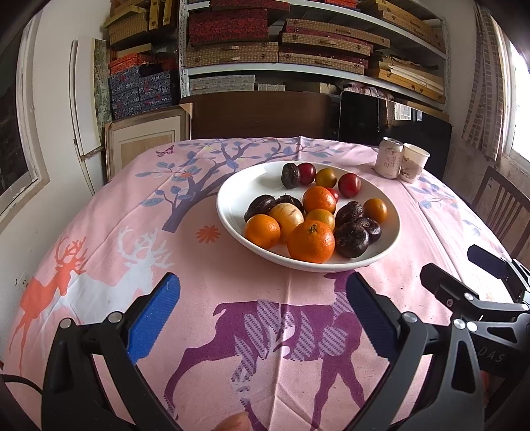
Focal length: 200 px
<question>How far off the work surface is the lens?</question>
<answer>The camera is at 17.3 cm.</answer>
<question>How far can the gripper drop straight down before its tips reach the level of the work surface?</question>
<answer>The tips are 6.5 cm up.</answer>
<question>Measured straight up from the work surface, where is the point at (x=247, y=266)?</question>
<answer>It's 0.0 cm up.</answer>
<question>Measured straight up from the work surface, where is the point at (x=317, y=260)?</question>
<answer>It's 3.7 cm up.</answer>
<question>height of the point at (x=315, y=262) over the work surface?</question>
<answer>Its height is 3.4 cm.</answer>
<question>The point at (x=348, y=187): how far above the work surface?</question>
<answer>Its height is 2.6 cm.</answer>
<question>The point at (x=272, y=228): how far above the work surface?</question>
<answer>Its height is 4.2 cm.</answer>
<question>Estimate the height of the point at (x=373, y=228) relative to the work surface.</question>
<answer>Its height is 2.9 cm.</answer>
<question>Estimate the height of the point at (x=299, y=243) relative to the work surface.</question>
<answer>Its height is 4.5 cm.</answer>
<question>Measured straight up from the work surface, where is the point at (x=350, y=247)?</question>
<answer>Its height is 2.7 cm.</answer>
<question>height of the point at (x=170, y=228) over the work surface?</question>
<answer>Its height is 0.0 cm.</answer>
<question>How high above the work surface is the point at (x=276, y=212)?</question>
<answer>It's 4.6 cm up.</answer>
